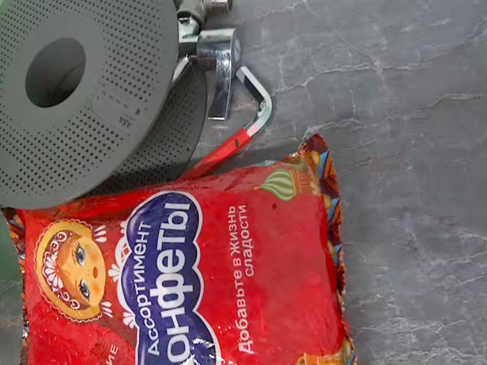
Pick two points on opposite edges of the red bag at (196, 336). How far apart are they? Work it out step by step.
Real size ≈ 22.5 cm
Opposite edges: (25, 333), (349, 339)
Apparent size = √((349 - 25)² + (339 - 333)²) = 324 px
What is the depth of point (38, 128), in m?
0.256
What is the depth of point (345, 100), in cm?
25.1
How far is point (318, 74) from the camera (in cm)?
26.2
